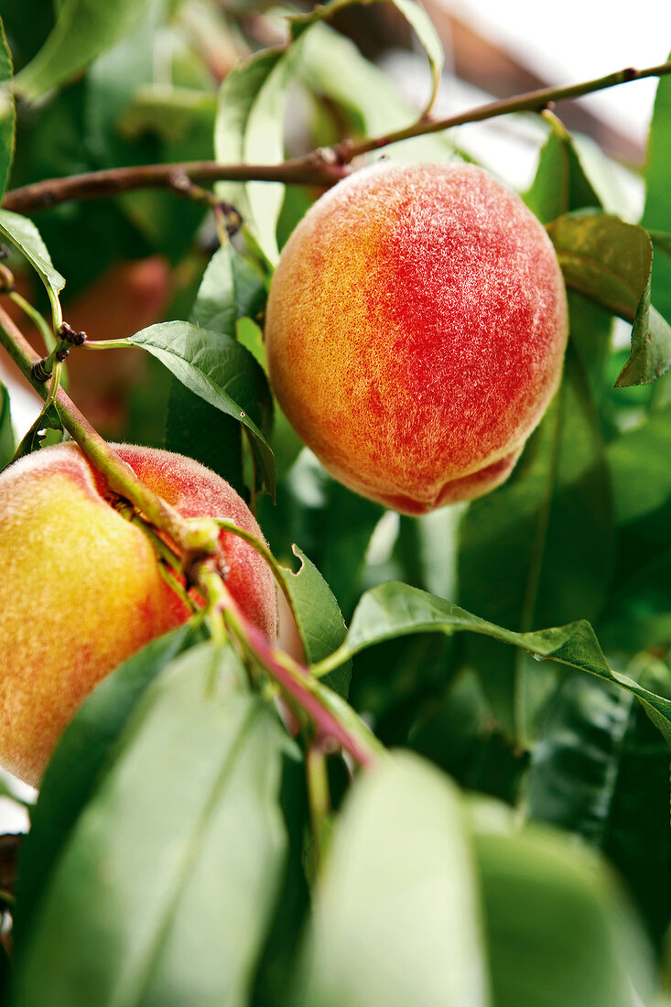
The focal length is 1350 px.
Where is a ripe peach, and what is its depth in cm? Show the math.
Position in the image: (417, 330)
Edge pixels: (408, 512), (423, 164)
Size in pixels = sqrt((423 - 408)^2 + (512 - 164)^2) = 348 px
Actual size: about 7.6 cm
Distance from the camera = focal length * actual size / size in pixels = 1350 * 7.6 / 348 = 29.5 cm
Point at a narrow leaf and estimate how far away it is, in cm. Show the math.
Position in the image: (82, 771)
Edge pixels: (16, 952), (186, 625)
Size in pixels = sqrt((186 - 16)^2 + (952 - 625)^2) = 369 px
Actual size: about 6.4 cm
Distance from the camera = focal length * actual size / size in pixels = 1350 * 6.4 / 369 = 23.4 cm
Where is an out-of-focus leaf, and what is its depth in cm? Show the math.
Position in the image: (540, 542)
Edge pixels: (503, 729), (598, 319)
Size in pixels = sqrt((598 - 503)^2 + (729 - 319)^2) = 421 px
Actual size: about 11.7 cm
Distance from the camera = focal length * actual size / size in pixels = 1350 * 11.7 / 421 = 37.5 cm
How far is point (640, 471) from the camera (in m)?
0.390
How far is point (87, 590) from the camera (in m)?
0.249
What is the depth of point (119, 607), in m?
0.250
